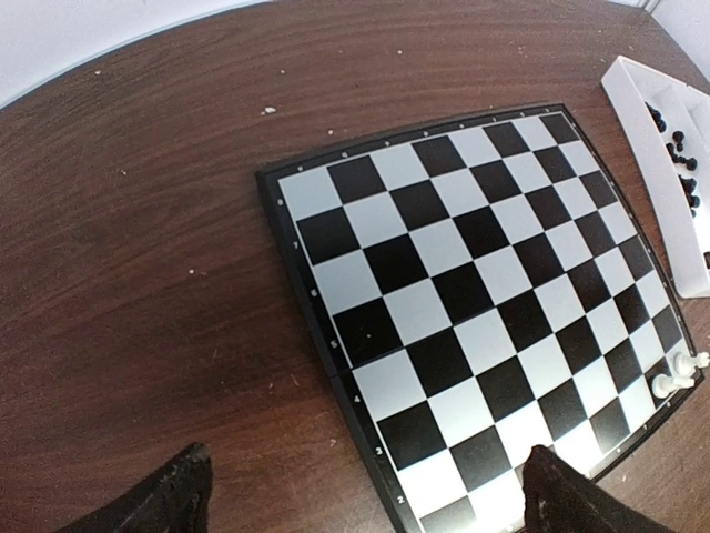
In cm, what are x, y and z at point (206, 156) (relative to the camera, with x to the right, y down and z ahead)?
(-11.9, -9.1, 25.5)

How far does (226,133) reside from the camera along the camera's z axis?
0.26 m

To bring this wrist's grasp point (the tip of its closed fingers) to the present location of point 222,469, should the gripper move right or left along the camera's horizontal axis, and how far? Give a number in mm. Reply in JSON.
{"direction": "left", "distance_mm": 86}

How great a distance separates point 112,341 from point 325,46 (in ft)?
1.00

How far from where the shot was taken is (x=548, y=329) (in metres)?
0.22

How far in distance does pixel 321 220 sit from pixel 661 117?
43.3 cm

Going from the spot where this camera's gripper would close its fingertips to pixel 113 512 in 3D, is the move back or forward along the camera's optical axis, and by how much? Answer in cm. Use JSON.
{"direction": "back", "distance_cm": 3.9}

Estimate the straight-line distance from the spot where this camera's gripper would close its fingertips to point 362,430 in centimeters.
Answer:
10.5

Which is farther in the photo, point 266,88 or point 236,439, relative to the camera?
point 266,88

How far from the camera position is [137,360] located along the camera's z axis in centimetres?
20.6

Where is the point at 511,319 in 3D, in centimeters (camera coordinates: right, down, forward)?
(9.1, 2.6, 21.9)

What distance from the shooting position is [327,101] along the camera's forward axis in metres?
0.28

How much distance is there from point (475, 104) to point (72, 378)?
1.256ft

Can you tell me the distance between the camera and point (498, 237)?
236mm

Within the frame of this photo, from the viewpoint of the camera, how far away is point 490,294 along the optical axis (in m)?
0.22

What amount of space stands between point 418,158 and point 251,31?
228 millimetres

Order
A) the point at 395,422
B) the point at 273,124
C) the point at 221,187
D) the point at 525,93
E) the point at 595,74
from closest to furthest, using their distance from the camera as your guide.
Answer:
the point at 395,422 → the point at 221,187 → the point at 273,124 → the point at 525,93 → the point at 595,74

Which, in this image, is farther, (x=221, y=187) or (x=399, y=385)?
(x=221, y=187)

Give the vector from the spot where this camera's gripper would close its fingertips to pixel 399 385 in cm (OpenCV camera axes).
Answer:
(1.8, 0.8, 10.9)

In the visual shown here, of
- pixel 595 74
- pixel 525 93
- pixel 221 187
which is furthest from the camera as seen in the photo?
pixel 595 74

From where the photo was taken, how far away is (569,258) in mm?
237

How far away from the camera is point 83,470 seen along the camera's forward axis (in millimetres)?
178

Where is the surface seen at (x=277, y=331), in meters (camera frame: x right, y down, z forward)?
(-0.053, 0.033, 0.221)

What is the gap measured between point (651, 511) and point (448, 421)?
0.21m

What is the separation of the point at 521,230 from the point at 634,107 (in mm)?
230

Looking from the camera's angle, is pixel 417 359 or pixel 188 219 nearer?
pixel 417 359

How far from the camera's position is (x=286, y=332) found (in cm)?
22.2
